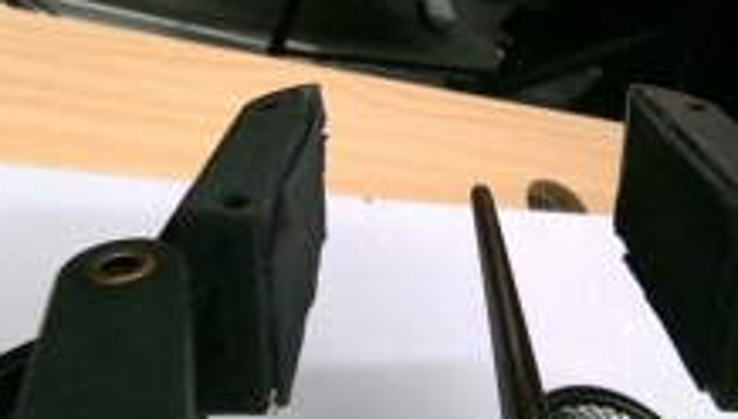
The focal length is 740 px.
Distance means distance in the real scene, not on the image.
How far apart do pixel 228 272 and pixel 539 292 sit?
306 millimetres

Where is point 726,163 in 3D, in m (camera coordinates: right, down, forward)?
(0.042, -0.005, 0.084)

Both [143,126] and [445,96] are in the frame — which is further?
[445,96]

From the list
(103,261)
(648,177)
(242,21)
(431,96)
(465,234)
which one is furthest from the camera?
(242,21)

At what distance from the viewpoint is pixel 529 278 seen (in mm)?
367

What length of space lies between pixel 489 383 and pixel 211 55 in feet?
0.69

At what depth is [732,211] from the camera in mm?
78

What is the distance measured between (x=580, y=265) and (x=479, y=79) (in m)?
1.03

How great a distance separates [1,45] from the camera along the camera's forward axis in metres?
0.33

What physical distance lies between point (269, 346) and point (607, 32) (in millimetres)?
1467

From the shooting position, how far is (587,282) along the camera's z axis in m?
0.39

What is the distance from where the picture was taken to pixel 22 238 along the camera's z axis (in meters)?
0.27

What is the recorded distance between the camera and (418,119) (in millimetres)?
424

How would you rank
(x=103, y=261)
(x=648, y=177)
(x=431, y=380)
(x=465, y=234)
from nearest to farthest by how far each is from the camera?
1. (x=103, y=261)
2. (x=648, y=177)
3. (x=431, y=380)
4. (x=465, y=234)

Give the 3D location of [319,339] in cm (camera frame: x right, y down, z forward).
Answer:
(-1.9, 5.1, 29.8)

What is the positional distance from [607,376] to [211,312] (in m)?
0.32

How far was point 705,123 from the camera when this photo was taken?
95mm

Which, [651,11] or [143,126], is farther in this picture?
[651,11]

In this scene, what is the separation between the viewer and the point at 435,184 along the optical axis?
1.324 ft

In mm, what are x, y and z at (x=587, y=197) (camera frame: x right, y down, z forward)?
(139, -8, 458)

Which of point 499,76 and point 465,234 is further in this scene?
point 499,76

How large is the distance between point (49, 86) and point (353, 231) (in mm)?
146

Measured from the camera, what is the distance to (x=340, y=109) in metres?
0.40
